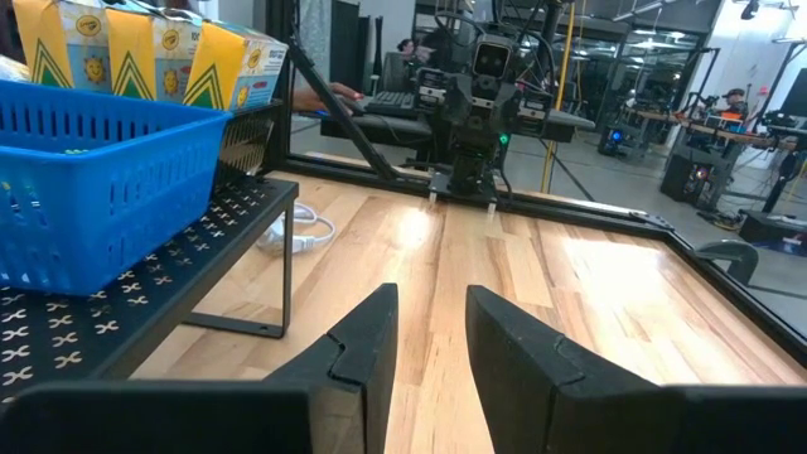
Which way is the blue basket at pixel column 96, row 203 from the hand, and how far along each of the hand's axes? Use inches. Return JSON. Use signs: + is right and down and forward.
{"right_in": -4.3, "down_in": -0.7, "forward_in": 1.2}
